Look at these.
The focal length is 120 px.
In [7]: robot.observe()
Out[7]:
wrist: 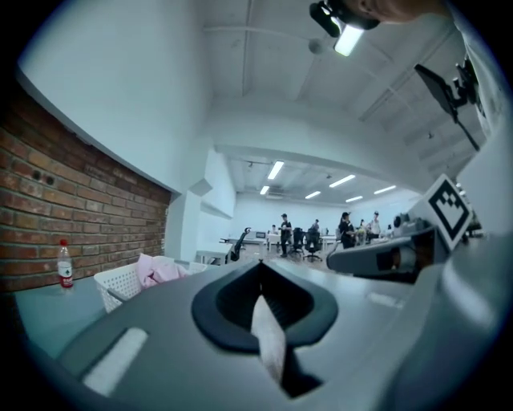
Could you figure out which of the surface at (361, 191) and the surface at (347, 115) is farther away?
The surface at (361, 191)
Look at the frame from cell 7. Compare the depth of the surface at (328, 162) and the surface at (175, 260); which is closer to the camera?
The surface at (175, 260)
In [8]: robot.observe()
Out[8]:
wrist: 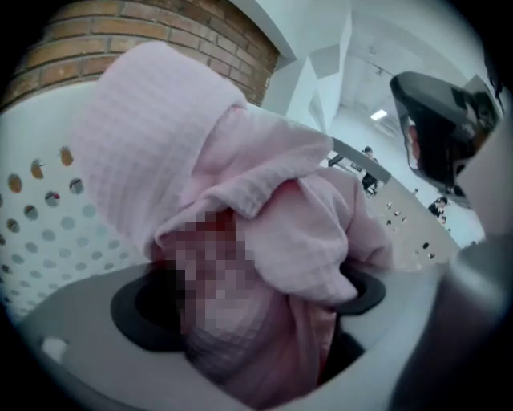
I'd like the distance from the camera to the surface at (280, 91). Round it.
About 0.6 metres
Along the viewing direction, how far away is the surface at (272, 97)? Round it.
About 0.7 metres
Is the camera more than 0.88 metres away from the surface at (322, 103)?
Yes
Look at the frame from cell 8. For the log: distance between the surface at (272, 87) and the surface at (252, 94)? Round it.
About 0.2 metres
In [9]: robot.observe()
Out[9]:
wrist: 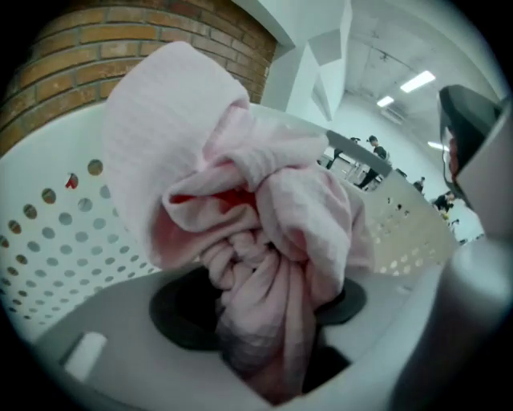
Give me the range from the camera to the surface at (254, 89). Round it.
About 0.6 metres
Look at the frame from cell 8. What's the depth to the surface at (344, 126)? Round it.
About 4.0 metres
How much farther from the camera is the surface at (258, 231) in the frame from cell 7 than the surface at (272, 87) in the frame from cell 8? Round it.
2.8 metres
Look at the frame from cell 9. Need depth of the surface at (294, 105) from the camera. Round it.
About 0.7 metres
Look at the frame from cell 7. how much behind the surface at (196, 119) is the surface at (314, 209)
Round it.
About 3.5 metres
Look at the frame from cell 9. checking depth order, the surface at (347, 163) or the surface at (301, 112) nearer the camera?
The surface at (301, 112)
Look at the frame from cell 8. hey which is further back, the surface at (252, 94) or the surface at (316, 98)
The surface at (316, 98)
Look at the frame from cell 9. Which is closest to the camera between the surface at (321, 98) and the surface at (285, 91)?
The surface at (285, 91)
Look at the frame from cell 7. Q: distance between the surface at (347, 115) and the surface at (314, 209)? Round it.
About 3.6 metres
